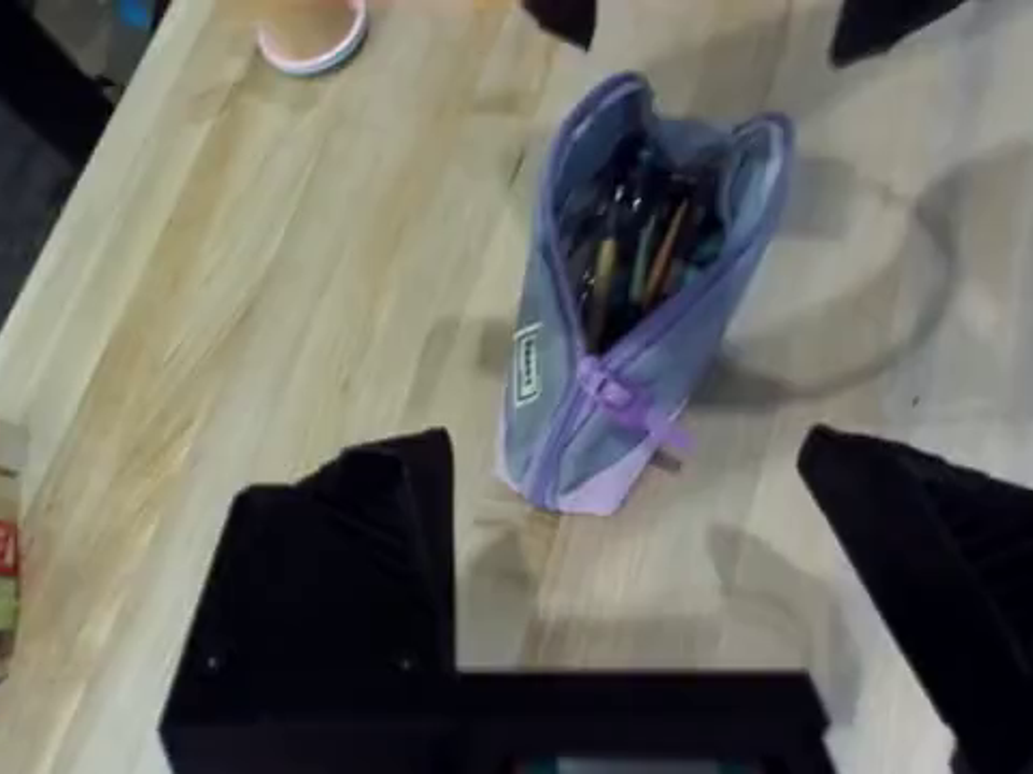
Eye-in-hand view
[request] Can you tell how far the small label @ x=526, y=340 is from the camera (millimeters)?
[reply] Approximately 396 mm
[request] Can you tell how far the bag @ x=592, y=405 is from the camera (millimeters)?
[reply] Approximately 348 mm
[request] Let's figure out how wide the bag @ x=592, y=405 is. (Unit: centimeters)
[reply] Approximately 10.0 cm
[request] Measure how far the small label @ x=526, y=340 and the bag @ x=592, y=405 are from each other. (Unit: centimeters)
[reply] Approximately 6.4 cm
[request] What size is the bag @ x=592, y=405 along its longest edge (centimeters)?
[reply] Approximately 22.0 cm
